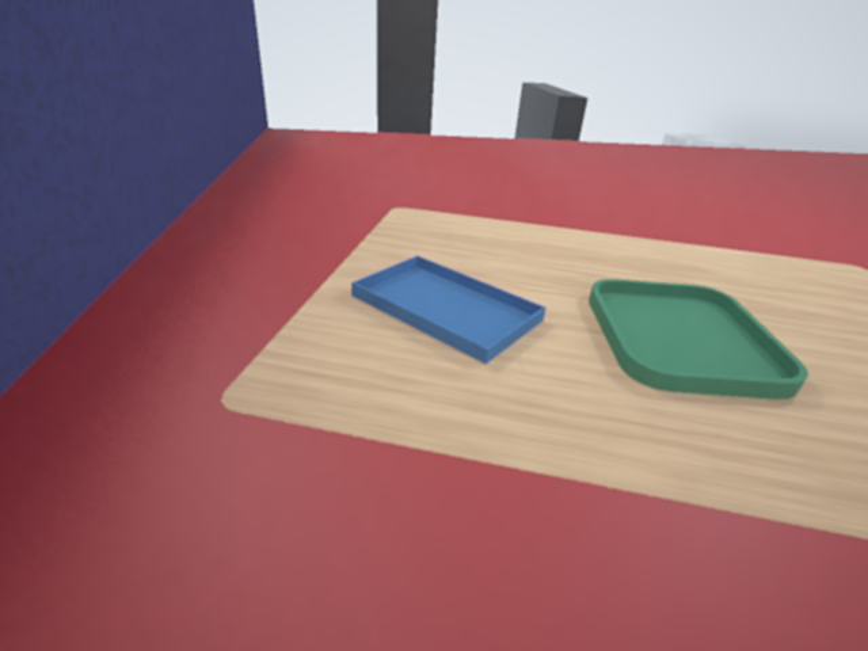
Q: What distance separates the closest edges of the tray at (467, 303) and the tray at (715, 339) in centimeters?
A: 5.1 cm
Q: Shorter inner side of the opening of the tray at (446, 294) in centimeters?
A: 9.1 cm
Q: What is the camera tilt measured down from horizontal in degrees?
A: 32°
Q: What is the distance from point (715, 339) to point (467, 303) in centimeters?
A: 22.5 cm
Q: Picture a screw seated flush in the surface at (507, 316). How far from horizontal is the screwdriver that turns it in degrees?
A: 90°
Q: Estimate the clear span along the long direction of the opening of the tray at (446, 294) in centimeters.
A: 15.3 cm
